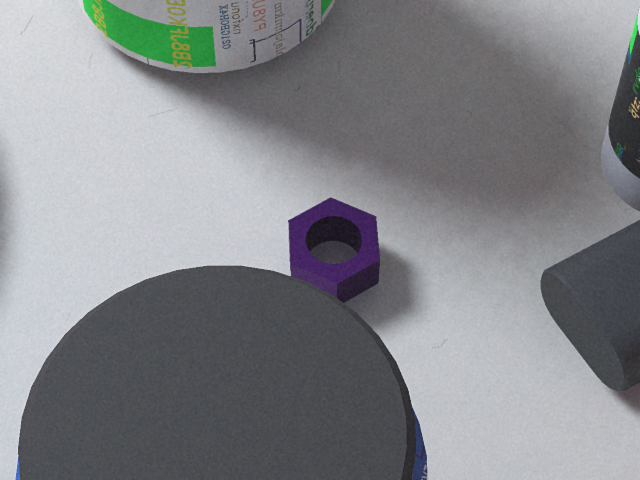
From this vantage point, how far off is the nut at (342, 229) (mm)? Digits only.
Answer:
457
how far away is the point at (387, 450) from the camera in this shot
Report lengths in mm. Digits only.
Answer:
313
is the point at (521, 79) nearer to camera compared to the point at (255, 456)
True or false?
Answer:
false
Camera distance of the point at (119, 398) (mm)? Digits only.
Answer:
319
